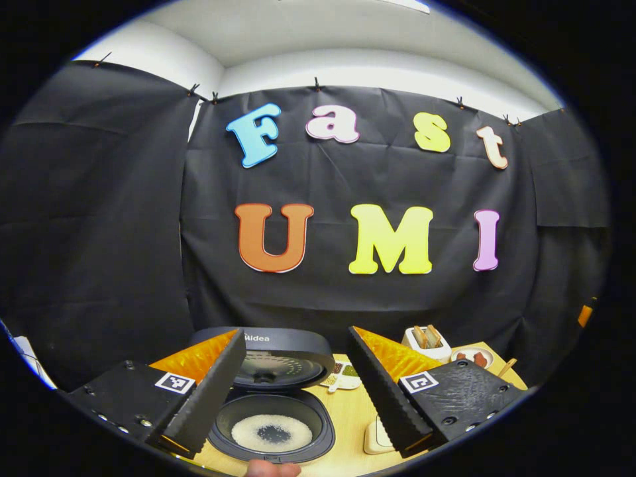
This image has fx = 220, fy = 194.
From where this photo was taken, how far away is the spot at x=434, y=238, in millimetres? It's roughly 744 mm from the lens.
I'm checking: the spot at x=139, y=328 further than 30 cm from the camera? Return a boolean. true
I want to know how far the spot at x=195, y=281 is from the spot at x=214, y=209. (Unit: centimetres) Roughly 37.5 cm in a straight line.
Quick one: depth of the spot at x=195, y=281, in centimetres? It's 79.6 cm away.
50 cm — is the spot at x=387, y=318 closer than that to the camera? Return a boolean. false
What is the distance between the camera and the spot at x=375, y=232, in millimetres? Roughly 769 mm.
